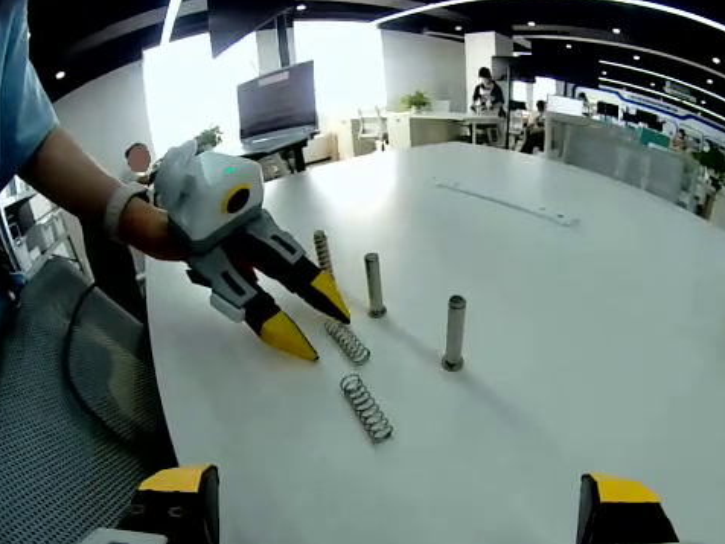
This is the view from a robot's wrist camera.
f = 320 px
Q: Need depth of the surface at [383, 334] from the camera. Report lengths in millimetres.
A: 270 millimetres
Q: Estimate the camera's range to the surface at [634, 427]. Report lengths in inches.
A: 5.7 inches
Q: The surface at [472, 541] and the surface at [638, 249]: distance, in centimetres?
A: 48.7 centimetres
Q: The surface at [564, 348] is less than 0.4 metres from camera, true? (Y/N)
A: Y
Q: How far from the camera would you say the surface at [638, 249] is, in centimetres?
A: 36.6 centimetres
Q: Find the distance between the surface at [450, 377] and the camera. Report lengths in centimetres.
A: 21.9 centimetres
